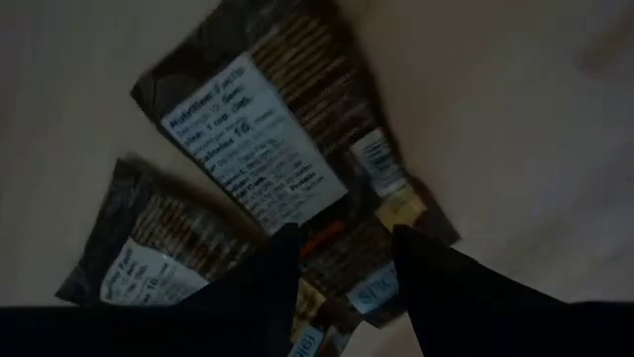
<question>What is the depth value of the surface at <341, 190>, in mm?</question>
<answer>Around 130 millimeters.</answer>
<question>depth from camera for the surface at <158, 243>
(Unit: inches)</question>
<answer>Around 5.5 inches.</answer>
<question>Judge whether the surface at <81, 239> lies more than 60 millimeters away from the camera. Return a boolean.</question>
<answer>True</answer>
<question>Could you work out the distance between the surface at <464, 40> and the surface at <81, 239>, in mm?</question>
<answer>Around 183 millimeters.</answer>
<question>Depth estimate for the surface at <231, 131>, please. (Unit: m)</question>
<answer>Around 0.124 meters.</answer>
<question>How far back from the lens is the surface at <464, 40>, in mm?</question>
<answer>Around 113 millimeters.</answer>
